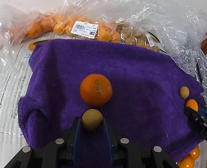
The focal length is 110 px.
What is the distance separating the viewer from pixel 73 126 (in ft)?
0.30

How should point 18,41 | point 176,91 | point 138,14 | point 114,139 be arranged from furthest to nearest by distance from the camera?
point 138,14 > point 176,91 > point 18,41 > point 114,139

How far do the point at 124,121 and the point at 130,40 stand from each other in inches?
7.97

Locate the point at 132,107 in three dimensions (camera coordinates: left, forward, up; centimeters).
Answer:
(-4.4, 16.0, -3.4)

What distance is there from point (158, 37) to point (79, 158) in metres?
0.30

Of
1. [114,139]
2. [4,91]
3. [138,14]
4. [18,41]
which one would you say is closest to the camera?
[114,139]

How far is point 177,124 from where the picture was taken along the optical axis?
16.2 centimetres

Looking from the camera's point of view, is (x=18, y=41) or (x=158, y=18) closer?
(x=18, y=41)

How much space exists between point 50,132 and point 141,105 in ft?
0.45

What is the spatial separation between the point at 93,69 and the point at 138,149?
145mm

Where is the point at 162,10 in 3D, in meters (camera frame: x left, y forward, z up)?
(-0.161, 0.213, 0.195)

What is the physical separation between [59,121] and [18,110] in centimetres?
5.5

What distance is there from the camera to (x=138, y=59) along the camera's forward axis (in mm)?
222

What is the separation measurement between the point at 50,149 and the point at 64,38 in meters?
0.24

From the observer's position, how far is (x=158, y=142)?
0.14m

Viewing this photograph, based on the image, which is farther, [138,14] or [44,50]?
[138,14]

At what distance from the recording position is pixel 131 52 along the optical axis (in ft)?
0.69

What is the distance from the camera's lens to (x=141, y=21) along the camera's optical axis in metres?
0.25

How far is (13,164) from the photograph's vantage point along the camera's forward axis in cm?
3.6

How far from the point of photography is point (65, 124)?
121mm

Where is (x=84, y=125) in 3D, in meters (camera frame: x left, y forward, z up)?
(0.020, 0.116, -0.047)

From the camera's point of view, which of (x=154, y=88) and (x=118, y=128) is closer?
(x=118, y=128)

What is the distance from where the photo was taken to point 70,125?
0.398ft
